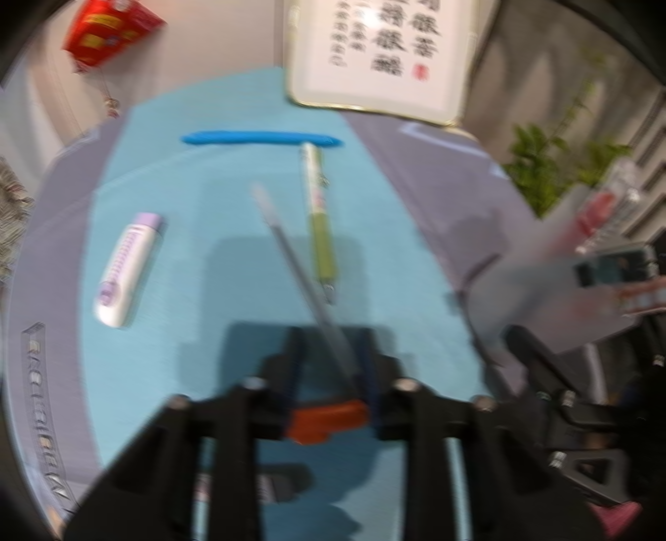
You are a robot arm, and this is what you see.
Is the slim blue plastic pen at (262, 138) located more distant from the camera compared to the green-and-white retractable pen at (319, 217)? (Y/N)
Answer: Y.
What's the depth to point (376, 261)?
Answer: 0.153 m.
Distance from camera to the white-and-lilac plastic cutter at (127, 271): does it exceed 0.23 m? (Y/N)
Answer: N.
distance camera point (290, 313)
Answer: 0.133 m.
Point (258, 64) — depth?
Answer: 0.394 m.
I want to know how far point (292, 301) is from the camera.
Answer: 0.136 m.
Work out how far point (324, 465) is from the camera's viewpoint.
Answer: 0.099 m.
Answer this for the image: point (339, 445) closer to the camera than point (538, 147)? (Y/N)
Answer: Y.
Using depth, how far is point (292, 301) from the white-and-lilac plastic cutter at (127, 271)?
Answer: 0.104 m.
